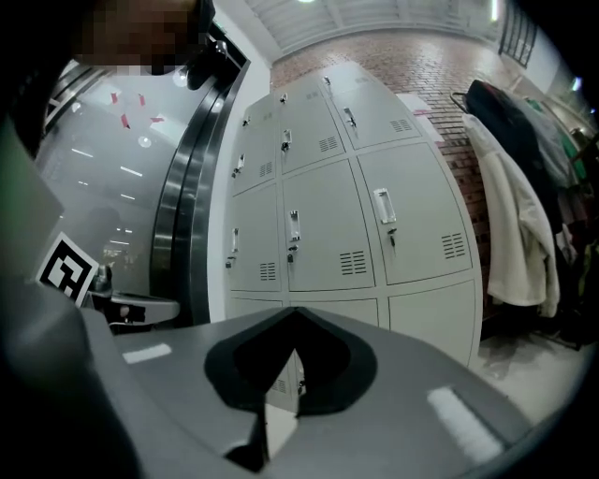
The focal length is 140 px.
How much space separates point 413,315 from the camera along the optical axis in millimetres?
284

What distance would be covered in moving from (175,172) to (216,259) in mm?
546

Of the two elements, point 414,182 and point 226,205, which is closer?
point 414,182

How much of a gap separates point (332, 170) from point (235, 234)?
474 millimetres

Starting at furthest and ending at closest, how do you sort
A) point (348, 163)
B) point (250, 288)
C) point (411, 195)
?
point (250, 288)
point (348, 163)
point (411, 195)

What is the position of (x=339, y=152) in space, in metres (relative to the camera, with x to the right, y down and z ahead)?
(0.142, -0.312, 0.458)

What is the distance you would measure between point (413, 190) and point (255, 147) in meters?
0.743

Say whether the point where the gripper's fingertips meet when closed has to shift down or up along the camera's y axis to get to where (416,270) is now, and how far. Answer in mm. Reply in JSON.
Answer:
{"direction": "down", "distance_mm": 34}

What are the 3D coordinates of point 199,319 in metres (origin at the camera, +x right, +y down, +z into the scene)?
(-0.377, 0.308, 0.423)

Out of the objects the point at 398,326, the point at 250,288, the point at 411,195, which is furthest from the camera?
the point at 250,288

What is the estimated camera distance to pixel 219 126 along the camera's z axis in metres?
0.630

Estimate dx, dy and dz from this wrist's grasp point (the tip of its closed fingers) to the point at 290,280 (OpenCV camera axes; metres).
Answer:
(-0.024, 0.085, 0.341)

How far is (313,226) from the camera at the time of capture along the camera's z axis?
1.473 feet

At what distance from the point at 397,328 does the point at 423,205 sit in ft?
1.142

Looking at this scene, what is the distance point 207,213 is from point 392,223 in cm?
68.8

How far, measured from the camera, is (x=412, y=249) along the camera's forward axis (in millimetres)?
319

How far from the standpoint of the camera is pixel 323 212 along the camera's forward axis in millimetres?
443

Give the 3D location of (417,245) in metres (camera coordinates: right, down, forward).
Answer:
(0.315, 0.021, 0.314)

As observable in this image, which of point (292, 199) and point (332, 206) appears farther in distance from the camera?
point (292, 199)

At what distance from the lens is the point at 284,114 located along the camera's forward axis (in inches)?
24.74

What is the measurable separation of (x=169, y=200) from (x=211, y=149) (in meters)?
0.340

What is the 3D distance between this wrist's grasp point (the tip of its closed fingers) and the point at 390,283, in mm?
339

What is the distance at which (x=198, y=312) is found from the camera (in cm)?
42.7

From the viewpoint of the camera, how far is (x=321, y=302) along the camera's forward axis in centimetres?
39.3

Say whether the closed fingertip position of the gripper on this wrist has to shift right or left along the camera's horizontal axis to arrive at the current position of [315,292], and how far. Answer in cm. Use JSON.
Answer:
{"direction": "right", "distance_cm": 5.4}

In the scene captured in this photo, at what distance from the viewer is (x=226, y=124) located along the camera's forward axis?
26.64 inches

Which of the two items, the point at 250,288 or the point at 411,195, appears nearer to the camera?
the point at 411,195
